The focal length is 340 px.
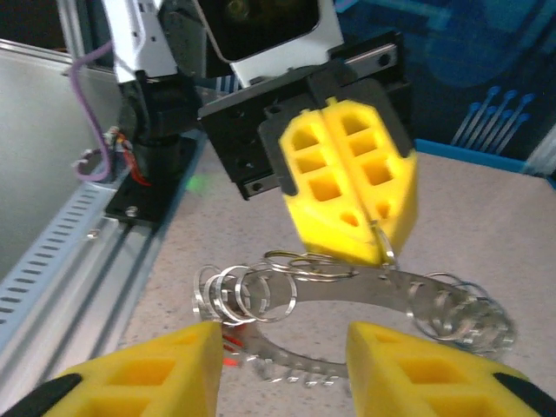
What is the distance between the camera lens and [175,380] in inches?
2.43

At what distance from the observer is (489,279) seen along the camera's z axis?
1.527 feet

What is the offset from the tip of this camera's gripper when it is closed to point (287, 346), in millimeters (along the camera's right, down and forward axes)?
(7, 99, 245)

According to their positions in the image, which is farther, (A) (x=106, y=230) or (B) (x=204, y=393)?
(A) (x=106, y=230)

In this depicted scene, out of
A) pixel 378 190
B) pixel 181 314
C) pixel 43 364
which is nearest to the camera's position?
pixel 378 190

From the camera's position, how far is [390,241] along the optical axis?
0.114m

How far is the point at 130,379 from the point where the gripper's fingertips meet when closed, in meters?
0.039

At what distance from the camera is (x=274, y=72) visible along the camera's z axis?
0.158 m

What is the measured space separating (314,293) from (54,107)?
62.3 cm

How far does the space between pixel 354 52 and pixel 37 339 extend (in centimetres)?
33.8

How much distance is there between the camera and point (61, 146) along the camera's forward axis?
0.493 metres

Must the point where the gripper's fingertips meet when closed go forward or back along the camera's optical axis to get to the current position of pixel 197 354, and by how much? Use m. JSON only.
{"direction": "back", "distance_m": 0.022}

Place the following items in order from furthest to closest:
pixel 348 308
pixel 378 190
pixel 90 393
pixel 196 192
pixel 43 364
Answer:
pixel 196 192, pixel 348 308, pixel 43 364, pixel 378 190, pixel 90 393

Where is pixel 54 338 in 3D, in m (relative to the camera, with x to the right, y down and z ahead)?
(-0.199, 0.112, 0.298)

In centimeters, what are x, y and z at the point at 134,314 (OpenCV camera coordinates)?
(-14.2, 10.0, 33.0)

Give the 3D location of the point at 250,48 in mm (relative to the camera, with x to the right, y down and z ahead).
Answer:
(-11, -65, 135)

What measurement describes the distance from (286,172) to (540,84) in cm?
80.0

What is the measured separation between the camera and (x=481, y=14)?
0.606 meters

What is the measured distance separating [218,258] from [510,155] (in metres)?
0.751

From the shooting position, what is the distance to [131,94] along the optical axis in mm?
370

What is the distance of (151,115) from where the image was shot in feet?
1.216

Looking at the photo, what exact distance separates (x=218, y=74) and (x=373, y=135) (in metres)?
0.164

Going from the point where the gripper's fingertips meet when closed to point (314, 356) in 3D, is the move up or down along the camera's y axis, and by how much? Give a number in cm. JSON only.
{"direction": "down", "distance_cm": 10.8}

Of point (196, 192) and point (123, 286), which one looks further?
point (196, 192)

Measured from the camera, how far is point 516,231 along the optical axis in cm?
56.4

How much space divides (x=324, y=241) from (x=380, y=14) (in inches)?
25.19

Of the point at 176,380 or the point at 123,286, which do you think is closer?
the point at 176,380
